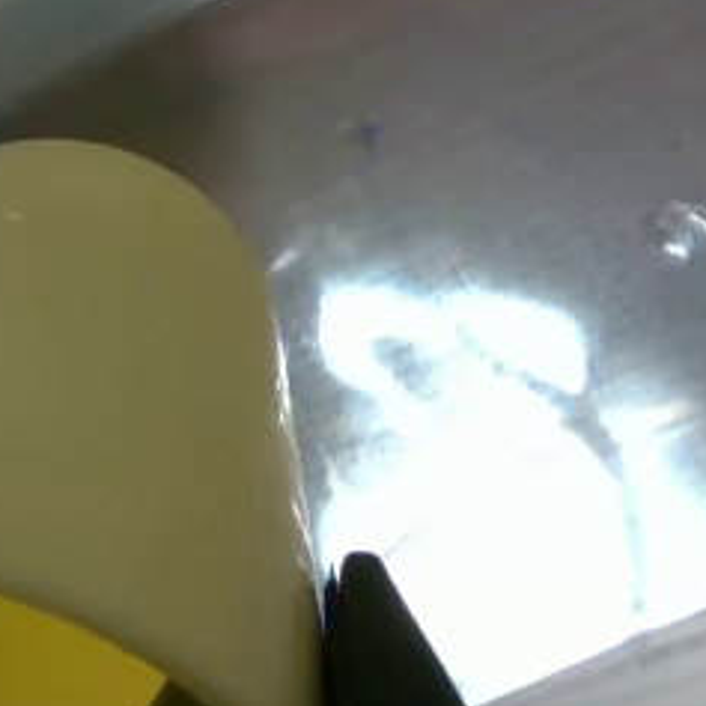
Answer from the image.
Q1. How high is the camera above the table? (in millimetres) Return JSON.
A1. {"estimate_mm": 174}

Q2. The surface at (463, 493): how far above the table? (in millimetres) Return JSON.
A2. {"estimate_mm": 0}

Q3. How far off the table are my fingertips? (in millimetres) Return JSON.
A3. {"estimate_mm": 93}

